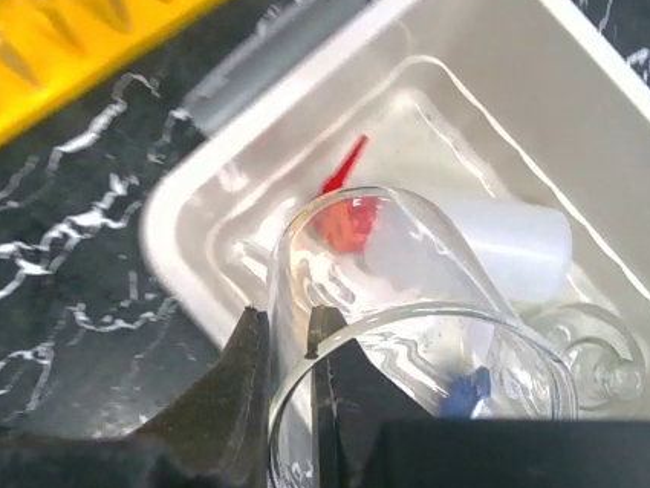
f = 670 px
What's the depth to point x=491, y=113?
Answer: 0.393m
How far from the camera would you say point x=633, y=263 is?
Answer: 0.390m
Judging by depth only, is point x=549, y=234 nearer to the viewer than point x=644, y=29?
Answer: yes
Looking at this photo, what's the depth of point x=511, y=424?
Answer: 0.035m
